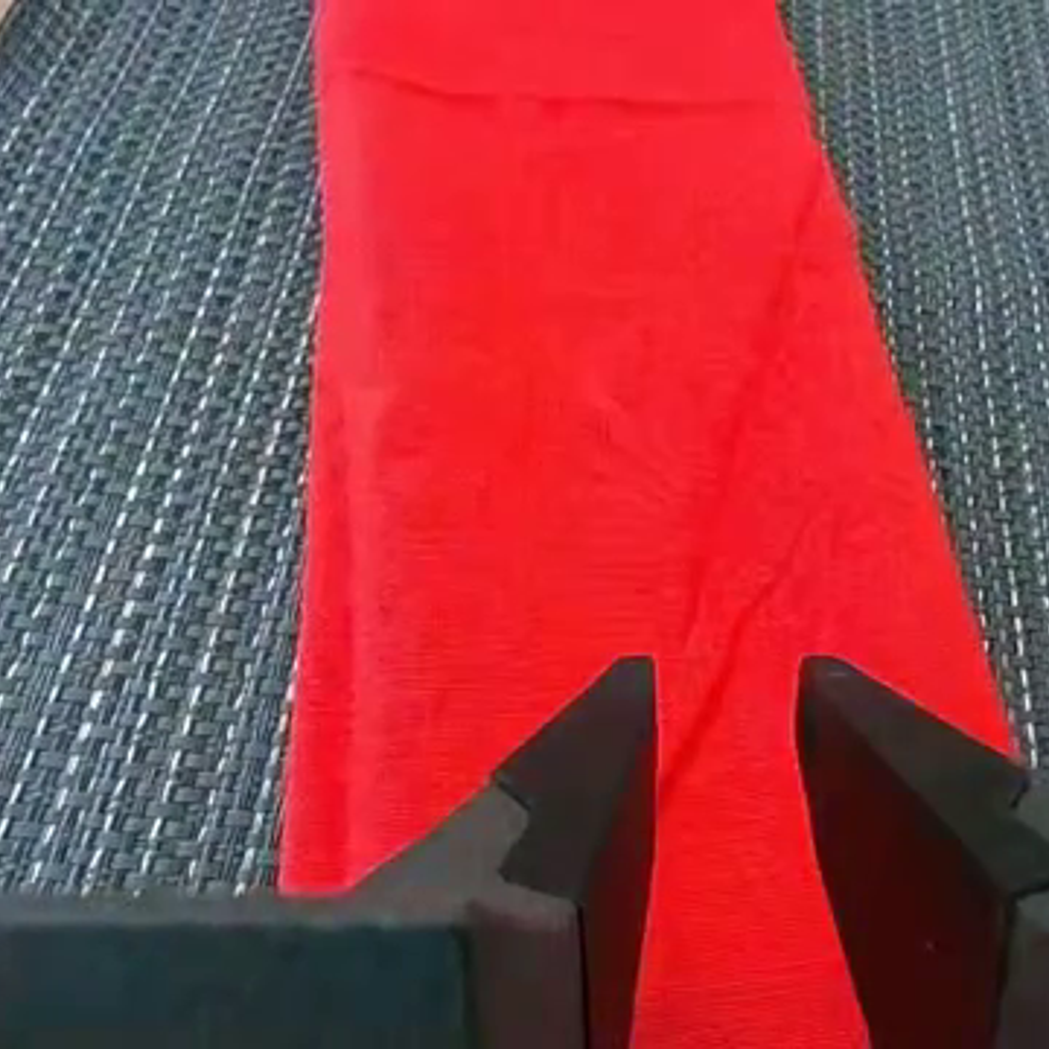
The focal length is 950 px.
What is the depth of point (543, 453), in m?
0.179
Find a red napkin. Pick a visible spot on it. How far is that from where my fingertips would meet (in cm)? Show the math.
Where the fingertips would meet: pixel (730, 699), depth ≈ 11.0 cm
Red napkin: pixel (619, 470), depth ≈ 17.9 cm
Forward = object depth − fingertip depth = 17.9 − 11.0 = 6.9 cm
Right of the fingertips ≈ -1.5 cm
Down from the fingertips ≈ -3.1 cm
Straight-line distance = √(forward² + right² + down²) = √(6.9² + (-1.5)² + (-3.1)²) = 7.7 cm
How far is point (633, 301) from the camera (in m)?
0.199
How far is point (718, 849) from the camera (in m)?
0.151
